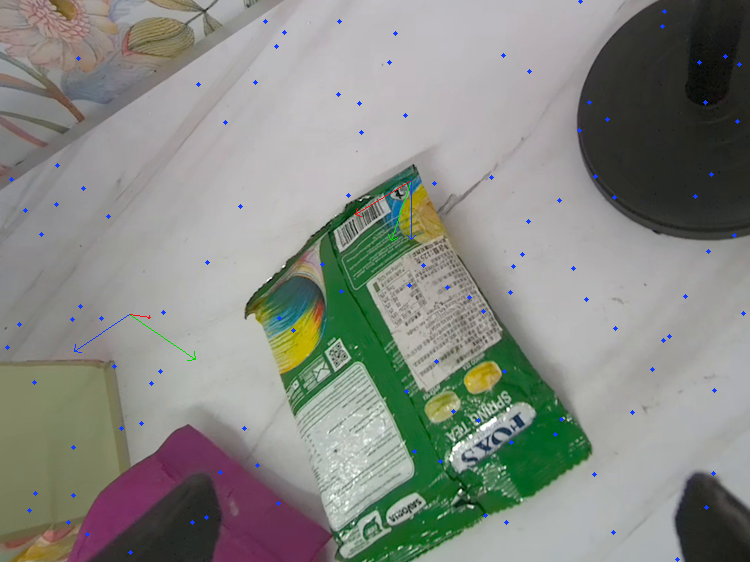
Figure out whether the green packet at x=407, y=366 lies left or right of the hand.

Should be left.

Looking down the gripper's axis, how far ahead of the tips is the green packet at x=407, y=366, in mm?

Around 114mm forward.

